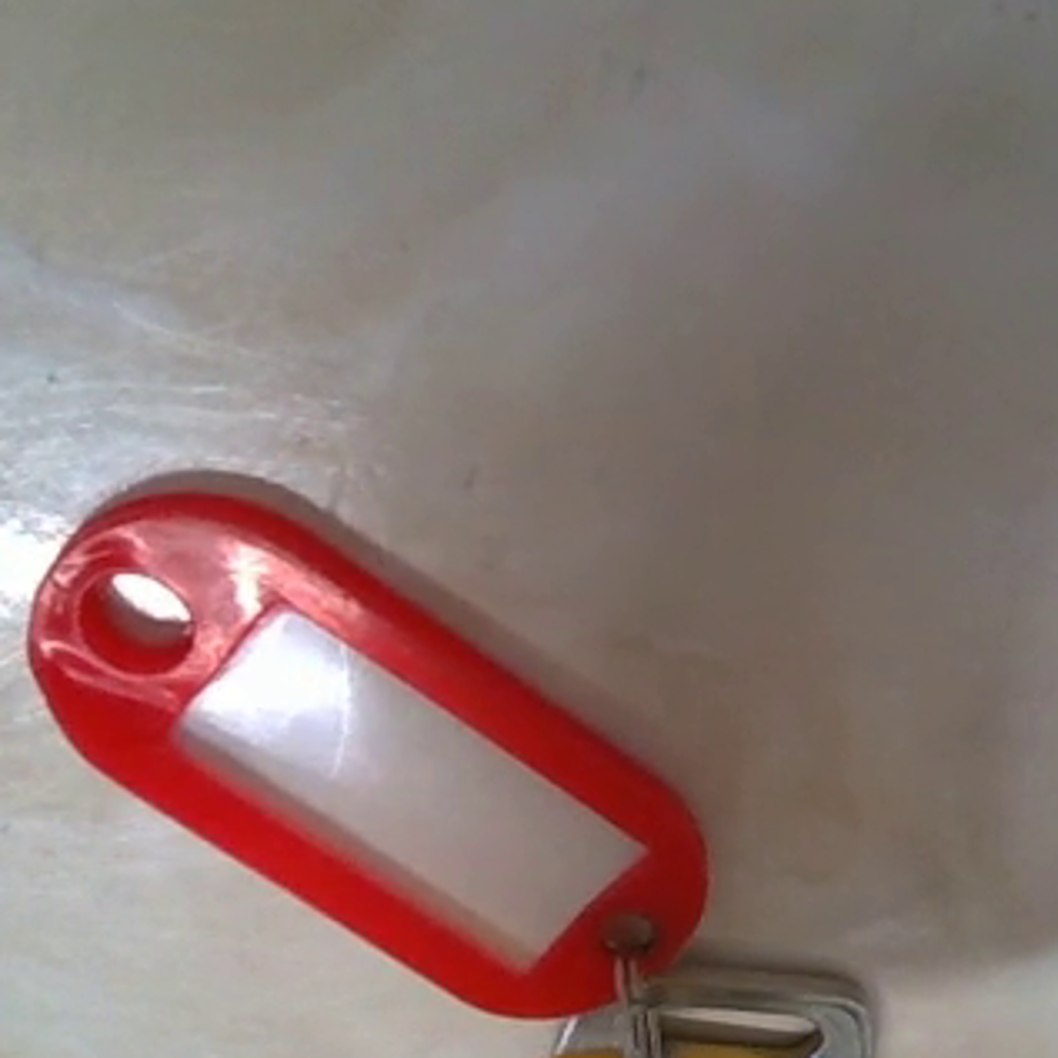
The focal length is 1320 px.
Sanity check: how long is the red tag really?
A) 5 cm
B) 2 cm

A

